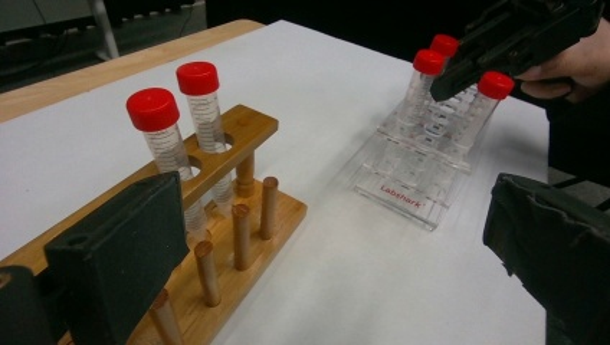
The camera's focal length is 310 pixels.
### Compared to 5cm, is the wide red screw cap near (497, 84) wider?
no

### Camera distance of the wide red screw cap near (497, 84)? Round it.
around 0.21m

